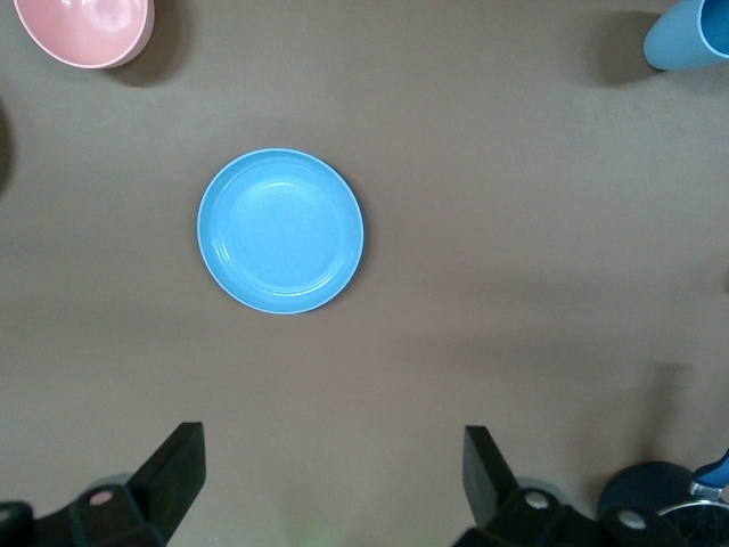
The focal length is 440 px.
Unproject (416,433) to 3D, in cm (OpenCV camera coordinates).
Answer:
(6.8, 21.9, 60.9)

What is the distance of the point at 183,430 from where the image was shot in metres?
0.140

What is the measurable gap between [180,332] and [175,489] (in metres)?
0.494

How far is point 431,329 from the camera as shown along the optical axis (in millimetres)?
574

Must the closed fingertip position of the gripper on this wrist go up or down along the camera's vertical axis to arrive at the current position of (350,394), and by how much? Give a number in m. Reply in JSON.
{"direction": "down", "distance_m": 0.102}

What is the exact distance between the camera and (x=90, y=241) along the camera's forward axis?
0.555 meters

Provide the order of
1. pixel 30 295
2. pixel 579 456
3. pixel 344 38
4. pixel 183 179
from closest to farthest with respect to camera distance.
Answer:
pixel 344 38
pixel 183 179
pixel 30 295
pixel 579 456

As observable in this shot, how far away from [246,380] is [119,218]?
0.865 feet

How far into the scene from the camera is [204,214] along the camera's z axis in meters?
0.525

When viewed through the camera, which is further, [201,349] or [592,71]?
[201,349]

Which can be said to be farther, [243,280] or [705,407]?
[705,407]

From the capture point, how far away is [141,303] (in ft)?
1.881

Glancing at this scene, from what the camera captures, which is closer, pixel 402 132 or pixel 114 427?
pixel 402 132

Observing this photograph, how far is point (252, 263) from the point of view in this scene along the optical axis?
1.811 feet

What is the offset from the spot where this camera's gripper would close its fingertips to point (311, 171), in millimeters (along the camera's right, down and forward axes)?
(-56, -183, 360)

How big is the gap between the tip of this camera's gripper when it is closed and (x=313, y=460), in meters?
0.506

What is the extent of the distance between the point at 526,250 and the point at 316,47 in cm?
34.7

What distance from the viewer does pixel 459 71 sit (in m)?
0.501

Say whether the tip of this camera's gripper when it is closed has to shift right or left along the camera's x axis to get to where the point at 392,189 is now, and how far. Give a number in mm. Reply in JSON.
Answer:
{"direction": "right", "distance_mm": 41}

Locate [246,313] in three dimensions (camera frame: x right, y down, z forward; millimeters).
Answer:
(-157, 50, 574)

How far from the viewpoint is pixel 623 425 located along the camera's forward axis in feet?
1.973

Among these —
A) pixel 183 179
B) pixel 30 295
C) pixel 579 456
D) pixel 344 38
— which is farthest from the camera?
pixel 579 456

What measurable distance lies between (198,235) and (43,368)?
0.307 m

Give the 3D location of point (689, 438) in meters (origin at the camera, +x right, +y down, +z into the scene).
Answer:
(0.446, 0.226, 0.605)

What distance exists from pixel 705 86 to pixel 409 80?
1.113ft

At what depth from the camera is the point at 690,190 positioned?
1.730ft

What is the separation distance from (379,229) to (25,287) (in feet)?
1.538
